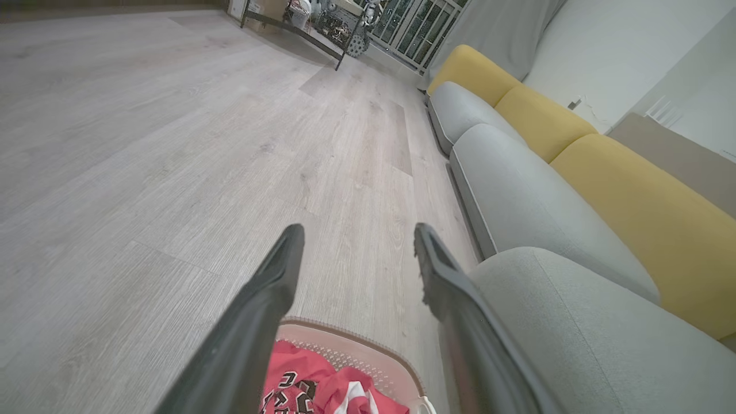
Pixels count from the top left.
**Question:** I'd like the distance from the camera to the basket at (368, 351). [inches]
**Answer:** 18.7 in.

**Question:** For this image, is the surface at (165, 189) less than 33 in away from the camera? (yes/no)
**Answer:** Yes.

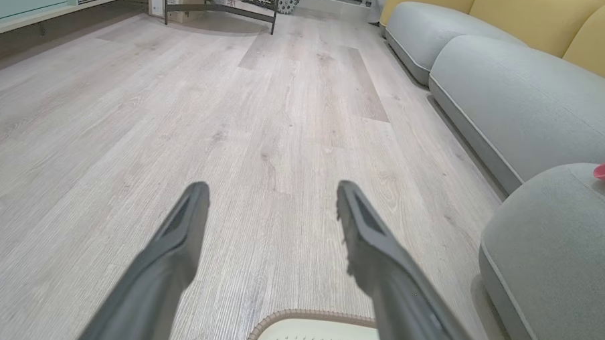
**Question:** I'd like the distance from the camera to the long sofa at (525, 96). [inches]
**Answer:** 41.8 in.

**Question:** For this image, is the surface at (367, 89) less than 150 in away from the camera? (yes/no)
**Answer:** Yes.

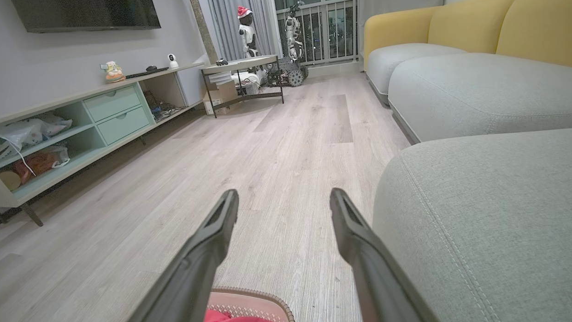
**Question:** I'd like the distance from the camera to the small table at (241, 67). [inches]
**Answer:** 86.7 in.

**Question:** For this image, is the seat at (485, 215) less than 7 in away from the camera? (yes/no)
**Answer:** No.

